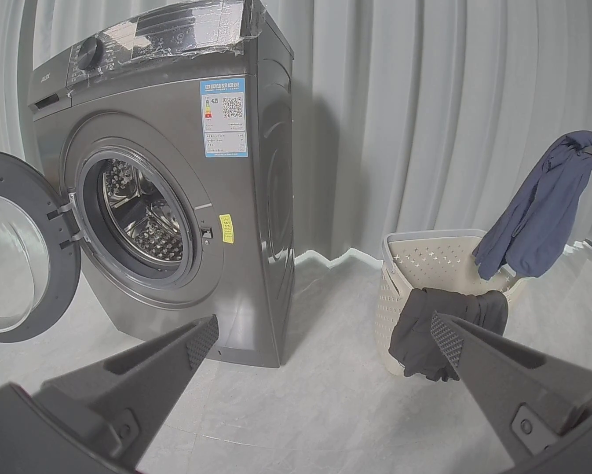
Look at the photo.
### Estimate the distance between the camera and the washing machine at [188, 174]. (Unit: mm)
Approximately 343 mm.

### How far away does point [383, 334] sit from the point where this was shot (mm)?
Point [383, 334] sits about 609 mm away.

### Camera distance of point [506, 303] (mm)?
I'd estimate 388 mm.

### What's farther from the viewpoint: point [355, 234] or point [316, 173]?
My answer is point [355, 234].

